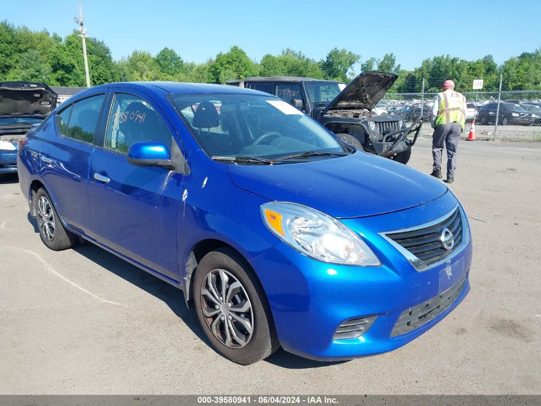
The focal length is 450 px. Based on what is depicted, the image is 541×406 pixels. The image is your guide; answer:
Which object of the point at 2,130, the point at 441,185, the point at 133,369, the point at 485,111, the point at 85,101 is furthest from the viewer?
the point at 485,111

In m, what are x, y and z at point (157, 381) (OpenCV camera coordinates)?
(-0.68, 1.07, 2.72)

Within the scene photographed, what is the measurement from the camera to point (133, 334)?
10.6ft

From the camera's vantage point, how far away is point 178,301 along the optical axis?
12.3 ft

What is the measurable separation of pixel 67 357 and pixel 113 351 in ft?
0.94

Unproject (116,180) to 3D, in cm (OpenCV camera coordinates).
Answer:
(-119, -17, 350)

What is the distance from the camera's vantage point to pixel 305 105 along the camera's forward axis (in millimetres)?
10273

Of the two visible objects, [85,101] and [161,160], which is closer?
[161,160]

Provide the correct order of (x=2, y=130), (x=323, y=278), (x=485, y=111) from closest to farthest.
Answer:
(x=323, y=278) → (x=2, y=130) → (x=485, y=111)

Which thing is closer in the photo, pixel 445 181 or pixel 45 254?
pixel 45 254

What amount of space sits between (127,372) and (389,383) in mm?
1585

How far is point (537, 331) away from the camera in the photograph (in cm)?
323

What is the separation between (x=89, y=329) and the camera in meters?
3.32

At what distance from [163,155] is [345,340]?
5.44ft

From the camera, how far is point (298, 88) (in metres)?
10.5

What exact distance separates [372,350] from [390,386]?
36 centimetres

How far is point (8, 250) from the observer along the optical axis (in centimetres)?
498

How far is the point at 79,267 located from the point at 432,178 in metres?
3.37

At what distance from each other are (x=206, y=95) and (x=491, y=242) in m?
3.61

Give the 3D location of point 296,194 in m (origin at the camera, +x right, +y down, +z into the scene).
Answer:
(0.15, -0.05, 2.64)

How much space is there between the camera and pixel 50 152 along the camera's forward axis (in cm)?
447

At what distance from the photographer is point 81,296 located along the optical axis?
3.85 meters

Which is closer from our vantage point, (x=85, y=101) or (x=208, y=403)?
(x=208, y=403)
